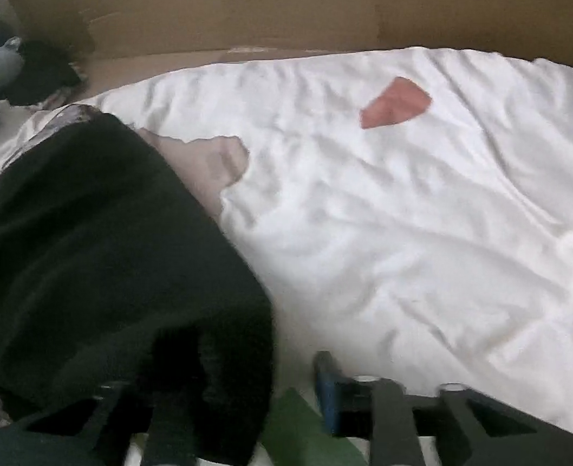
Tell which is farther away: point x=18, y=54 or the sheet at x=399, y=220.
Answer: point x=18, y=54
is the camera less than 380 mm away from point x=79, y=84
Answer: nope
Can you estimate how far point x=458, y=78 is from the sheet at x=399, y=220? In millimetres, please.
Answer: about 170 mm
